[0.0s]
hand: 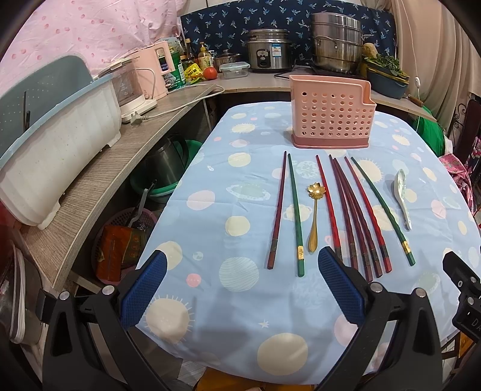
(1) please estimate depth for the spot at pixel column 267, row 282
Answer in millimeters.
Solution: 197
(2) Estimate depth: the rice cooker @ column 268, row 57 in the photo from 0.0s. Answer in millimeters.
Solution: 737
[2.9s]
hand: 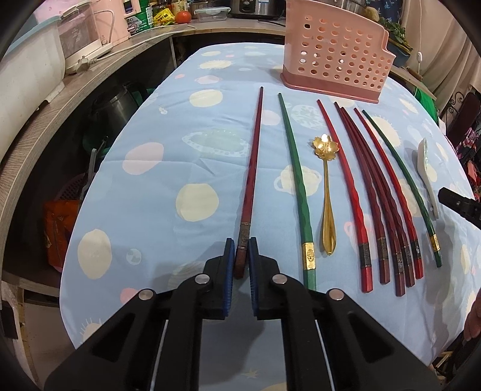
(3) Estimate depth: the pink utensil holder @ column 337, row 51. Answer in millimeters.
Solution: 172
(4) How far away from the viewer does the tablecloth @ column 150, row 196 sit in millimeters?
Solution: 148
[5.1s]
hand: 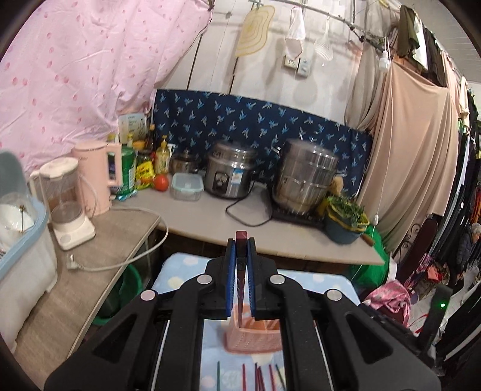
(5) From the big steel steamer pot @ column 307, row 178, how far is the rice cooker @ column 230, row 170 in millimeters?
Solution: 348
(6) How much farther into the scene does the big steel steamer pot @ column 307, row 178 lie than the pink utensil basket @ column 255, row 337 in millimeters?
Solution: 494
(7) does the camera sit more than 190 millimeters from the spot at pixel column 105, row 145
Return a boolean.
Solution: true
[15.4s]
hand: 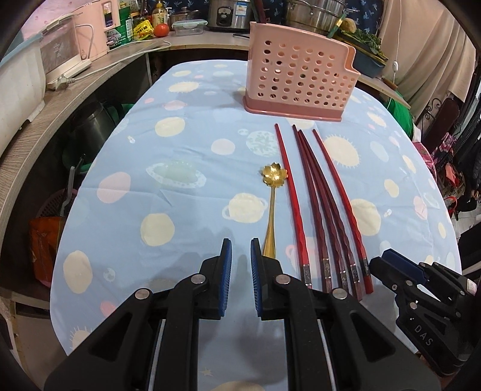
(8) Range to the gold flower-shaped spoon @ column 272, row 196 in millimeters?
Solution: 193
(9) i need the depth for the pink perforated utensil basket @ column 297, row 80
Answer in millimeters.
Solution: 226
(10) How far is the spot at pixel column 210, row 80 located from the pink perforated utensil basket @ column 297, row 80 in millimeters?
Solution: 205
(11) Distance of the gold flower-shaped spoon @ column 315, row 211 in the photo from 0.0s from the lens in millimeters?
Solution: 256
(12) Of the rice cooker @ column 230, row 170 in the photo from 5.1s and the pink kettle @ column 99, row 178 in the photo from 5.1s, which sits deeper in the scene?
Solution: rice cooker
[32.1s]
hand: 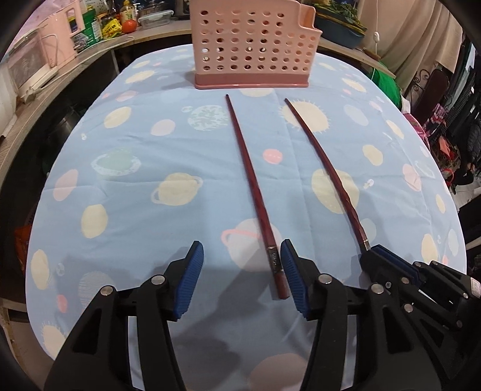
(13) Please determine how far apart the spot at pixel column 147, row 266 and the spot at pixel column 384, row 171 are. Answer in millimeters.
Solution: 269
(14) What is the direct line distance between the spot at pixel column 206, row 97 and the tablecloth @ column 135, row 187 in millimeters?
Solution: 151
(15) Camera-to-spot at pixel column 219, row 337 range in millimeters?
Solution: 99
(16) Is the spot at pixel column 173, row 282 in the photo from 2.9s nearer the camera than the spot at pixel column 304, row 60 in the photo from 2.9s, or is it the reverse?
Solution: spot at pixel column 173, row 282 in the photo from 2.9s
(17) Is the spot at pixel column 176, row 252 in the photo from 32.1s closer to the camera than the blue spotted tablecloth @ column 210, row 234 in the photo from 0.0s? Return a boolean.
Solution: true
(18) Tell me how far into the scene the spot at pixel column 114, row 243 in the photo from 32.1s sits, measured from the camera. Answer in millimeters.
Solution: 124
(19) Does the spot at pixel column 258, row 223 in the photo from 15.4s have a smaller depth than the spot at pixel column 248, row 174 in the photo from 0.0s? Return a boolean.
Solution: true
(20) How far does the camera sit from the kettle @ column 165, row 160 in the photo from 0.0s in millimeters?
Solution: 600
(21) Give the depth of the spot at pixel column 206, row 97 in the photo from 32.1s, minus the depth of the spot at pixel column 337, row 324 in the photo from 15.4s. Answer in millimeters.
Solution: 172
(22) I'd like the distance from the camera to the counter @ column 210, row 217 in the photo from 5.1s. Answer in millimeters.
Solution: 760
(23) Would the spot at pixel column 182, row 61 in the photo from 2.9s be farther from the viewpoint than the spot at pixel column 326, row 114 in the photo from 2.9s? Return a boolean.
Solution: true
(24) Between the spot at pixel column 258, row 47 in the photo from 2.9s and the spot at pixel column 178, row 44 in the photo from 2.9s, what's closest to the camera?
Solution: spot at pixel column 258, row 47 in the photo from 2.9s
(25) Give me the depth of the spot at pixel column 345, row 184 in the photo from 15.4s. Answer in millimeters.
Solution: 211
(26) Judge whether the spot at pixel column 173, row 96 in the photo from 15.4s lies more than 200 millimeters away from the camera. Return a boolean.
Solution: true
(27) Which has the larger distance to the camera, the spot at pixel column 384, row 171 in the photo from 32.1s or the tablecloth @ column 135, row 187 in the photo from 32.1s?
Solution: spot at pixel column 384, row 171 in the photo from 32.1s
